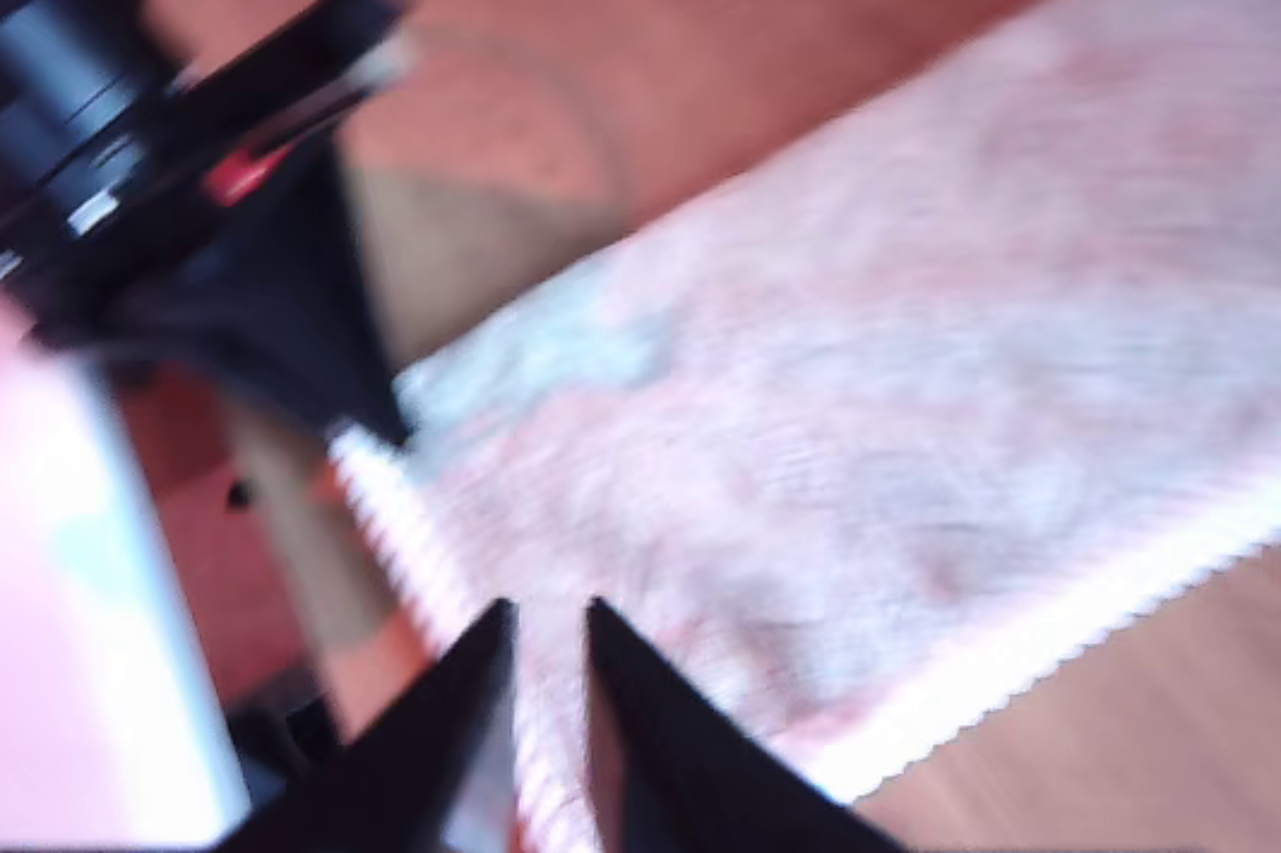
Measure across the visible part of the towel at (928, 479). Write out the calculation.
Actual size: about 13.6 cm
Endpoints: (738, 175), (1049, 672)
Size in pixels = sqrt((1049 - 738)^2 + (672 - 175)^2) = 586 px
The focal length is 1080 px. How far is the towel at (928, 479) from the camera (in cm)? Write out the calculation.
Distance = focal length * actual size / size in pixels = 1080 * 13.6 / 586 = 25.1 cm
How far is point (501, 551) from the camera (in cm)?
24.5
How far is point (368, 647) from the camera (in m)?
0.257
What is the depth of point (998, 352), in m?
0.240
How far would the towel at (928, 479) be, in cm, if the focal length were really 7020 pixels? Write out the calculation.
Distance = focal length * actual size / size in pixels = 7020 * 13.6 / 586 = 162.9 cm
